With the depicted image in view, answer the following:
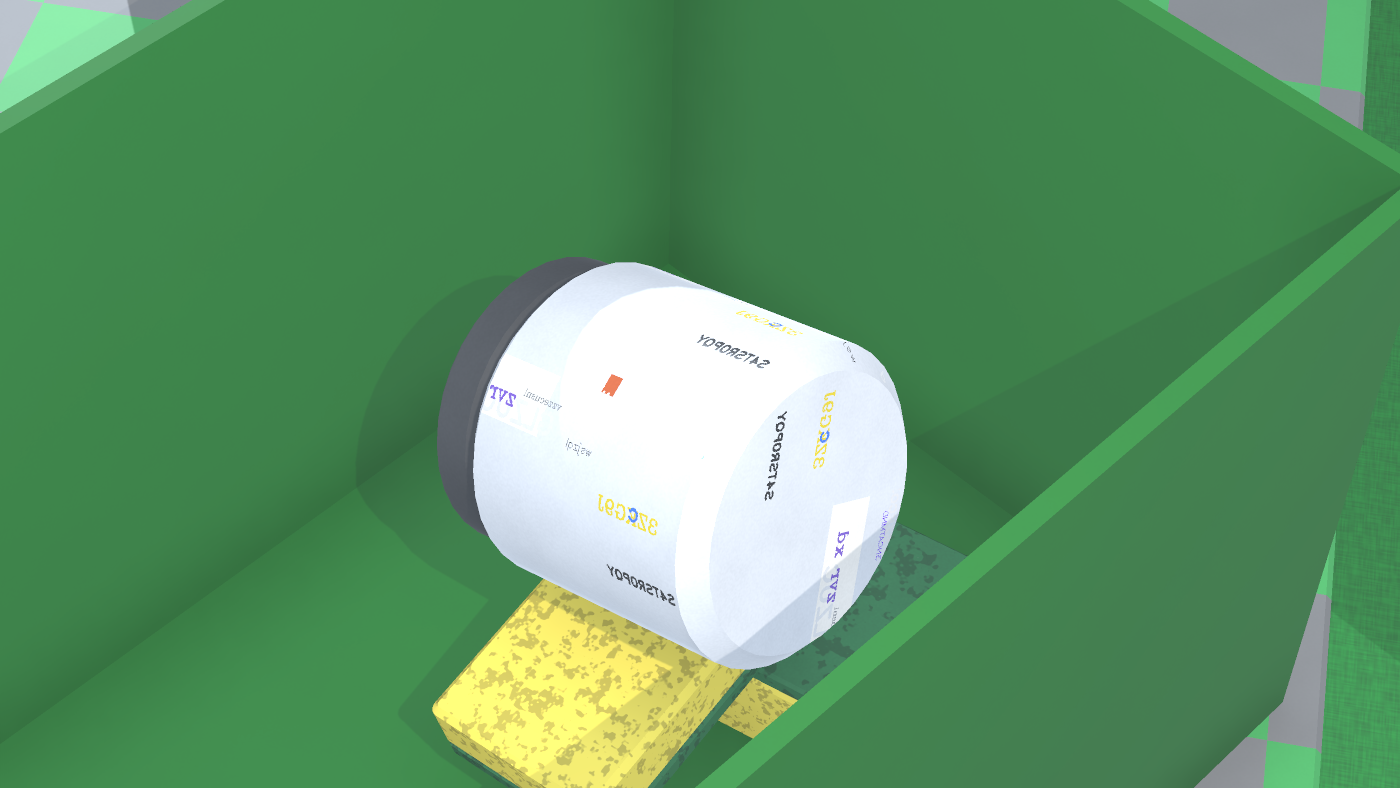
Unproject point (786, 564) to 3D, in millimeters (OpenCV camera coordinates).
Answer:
(22, 44, 729)

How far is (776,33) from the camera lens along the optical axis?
0.844 meters

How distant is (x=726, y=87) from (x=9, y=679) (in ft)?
0.913

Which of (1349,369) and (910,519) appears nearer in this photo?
(1349,369)

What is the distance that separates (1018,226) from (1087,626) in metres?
0.168

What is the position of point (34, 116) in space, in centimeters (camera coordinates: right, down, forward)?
(-16.2, -6.7, 69.2)

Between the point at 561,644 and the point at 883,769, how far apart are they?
0.595ft

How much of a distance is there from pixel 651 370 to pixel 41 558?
19.5 cm

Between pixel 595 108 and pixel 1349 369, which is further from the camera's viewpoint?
pixel 595 108

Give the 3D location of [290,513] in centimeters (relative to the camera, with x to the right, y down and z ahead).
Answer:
(-12.6, 3.7, 87.6)

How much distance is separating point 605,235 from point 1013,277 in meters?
0.156

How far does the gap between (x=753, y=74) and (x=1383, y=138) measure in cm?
131.4

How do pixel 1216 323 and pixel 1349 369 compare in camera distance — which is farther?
pixel 1216 323

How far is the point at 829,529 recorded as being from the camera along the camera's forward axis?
0.738 m

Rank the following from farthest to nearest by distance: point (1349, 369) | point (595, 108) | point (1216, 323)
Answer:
1. point (595, 108)
2. point (1216, 323)
3. point (1349, 369)

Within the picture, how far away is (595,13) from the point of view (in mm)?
846

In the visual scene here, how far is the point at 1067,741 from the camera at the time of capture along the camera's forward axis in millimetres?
716

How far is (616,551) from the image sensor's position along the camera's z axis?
2.355 feet

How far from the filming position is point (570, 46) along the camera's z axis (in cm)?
84.6

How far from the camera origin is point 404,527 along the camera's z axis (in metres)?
0.886

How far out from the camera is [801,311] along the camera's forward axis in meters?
0.918

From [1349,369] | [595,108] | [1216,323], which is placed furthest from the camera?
[595,108]

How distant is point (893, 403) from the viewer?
742mm
